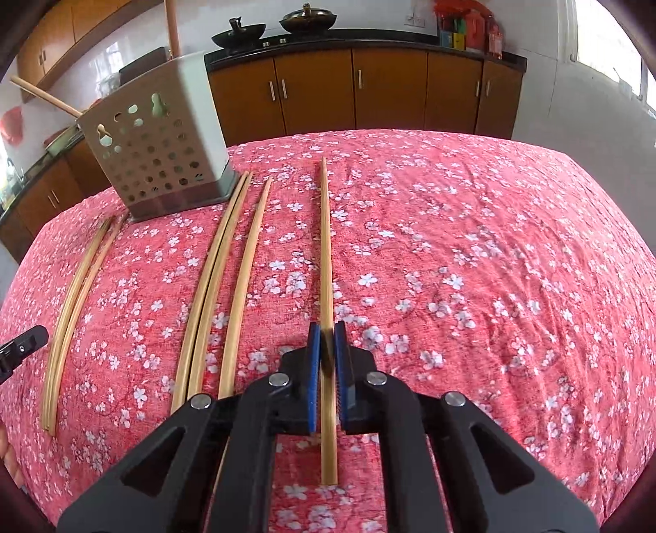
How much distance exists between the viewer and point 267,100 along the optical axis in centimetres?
103.9

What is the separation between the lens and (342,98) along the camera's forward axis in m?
1.087

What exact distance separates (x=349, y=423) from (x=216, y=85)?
4.514 feet

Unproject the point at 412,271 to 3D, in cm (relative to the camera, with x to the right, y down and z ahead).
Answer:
(5.3, 0.3, 15.2)

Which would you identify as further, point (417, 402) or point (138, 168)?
point (138, 168)

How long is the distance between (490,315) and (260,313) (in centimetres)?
13.6

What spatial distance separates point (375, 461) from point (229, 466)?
0.076m

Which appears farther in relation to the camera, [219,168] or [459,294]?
[219,168]

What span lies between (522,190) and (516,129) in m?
1.696

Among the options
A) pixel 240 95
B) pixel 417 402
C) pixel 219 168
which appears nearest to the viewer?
pixel 417 402

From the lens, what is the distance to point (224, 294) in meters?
0.152

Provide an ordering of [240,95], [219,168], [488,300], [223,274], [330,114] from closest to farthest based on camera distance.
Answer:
[488,300]
[223,274]
[219,168]
[240,95]
[330,114]

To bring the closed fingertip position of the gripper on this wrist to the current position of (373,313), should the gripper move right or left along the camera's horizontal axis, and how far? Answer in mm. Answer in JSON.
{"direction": "right", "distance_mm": 24}

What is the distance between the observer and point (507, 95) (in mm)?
1025

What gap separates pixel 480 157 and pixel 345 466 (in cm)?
34.1

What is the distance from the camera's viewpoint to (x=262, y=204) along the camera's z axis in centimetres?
20.1

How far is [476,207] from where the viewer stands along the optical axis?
0.192 meters

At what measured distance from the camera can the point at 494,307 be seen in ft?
0.422

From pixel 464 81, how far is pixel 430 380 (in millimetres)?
1596

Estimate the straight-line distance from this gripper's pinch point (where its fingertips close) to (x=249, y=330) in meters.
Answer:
0.045

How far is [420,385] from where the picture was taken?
0.353 ft

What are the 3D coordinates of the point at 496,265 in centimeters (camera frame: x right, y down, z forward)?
(11.8, -0.1, 14.9)

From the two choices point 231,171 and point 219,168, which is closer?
point 219,168

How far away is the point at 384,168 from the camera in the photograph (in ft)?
0.775

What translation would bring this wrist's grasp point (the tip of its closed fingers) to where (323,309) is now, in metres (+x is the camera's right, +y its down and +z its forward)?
(-0.003, -0.013, 0.007)

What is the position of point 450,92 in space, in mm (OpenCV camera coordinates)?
(698, -985, 1061)

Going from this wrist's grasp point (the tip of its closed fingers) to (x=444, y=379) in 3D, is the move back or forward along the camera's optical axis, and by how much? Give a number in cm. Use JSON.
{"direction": "back", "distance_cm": 2.2}
